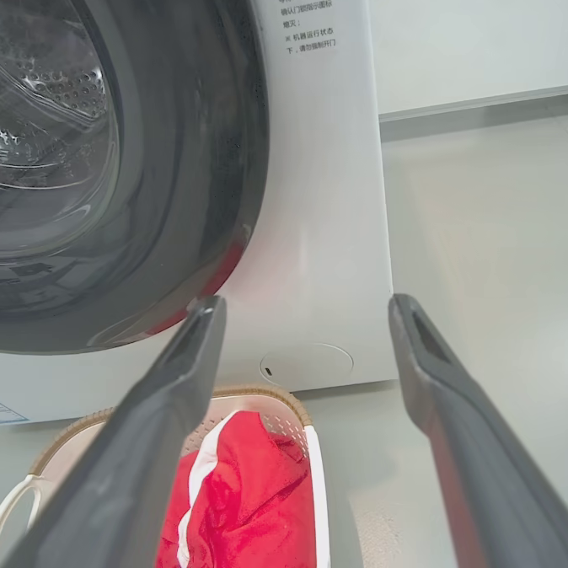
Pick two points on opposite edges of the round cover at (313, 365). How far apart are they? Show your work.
Physical span ≈ 11.5 cm
Edges: (261, 371), (352, 361)
Apparent span = √((352 - 261)² + (371 - 361)²) = 92 px
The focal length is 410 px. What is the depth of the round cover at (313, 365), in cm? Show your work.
Distance = focal length · physical span / apparent span = 410 · 11.5 / 92 = 51.2 cm
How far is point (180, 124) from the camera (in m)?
0.274
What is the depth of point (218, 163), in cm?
28.8
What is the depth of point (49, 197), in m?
0.361
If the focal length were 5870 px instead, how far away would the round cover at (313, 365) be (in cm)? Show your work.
Distance = focal length · physical span / apparent span = 5870 · 11.5 / 92 = 733.8 cm
